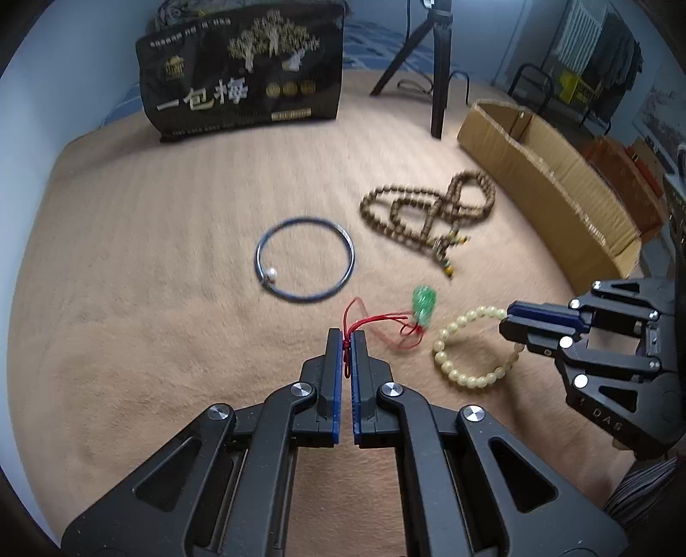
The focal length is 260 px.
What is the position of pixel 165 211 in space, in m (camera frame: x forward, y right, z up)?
(0.192, -0.160, 0.052)

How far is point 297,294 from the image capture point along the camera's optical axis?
0.171 meters

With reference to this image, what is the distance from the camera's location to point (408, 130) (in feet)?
0.949

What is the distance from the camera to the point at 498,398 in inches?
5.73

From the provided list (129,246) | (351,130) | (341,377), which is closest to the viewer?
(341,377)

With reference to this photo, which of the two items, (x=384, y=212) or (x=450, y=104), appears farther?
(x=450, y=104)

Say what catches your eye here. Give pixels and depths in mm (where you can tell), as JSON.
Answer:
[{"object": "black bag", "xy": [244, 73], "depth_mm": 210}, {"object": "long brown bead string", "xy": [428, 214]}, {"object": "green pendant", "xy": [423, 303], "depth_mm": 172}, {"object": "blue bangle", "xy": [305, 257]}, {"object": "tripod", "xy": [439, 64], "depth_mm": 235}]

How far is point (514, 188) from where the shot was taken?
231mm

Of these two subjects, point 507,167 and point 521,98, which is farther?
point 521,98

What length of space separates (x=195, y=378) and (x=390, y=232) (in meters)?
0.173

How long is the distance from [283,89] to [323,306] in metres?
0.237

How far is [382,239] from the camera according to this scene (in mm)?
199

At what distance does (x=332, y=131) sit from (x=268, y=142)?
0.238 ft

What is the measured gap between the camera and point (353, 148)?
0.833ft

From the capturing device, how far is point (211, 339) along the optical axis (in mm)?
149

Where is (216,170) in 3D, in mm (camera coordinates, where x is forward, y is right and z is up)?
(222, -124, 97)

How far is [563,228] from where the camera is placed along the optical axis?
185mm

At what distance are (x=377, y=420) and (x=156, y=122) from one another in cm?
35.4
